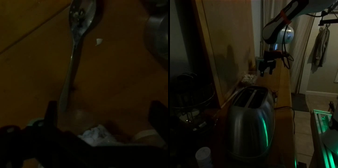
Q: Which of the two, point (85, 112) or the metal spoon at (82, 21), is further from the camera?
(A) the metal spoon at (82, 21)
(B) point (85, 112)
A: B
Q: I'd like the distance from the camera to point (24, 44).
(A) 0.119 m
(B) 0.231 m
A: B
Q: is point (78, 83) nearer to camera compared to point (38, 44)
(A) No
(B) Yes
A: A
